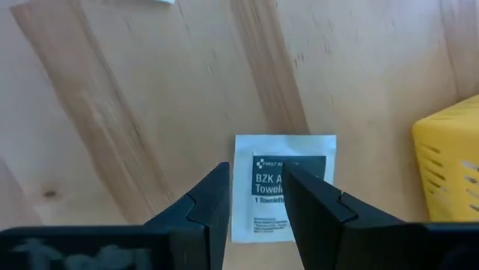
1. Does the hand's line of travel pass the yellow bin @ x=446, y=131 at a distance of 2 in or less?
(A) Yes
(B) No
(B) No
2. Tell the distance of the fingers tips to the plain white packet @ x=260, y=222.
(A) 1.2 in
(B) 0.7 in
(A) 1.2 in
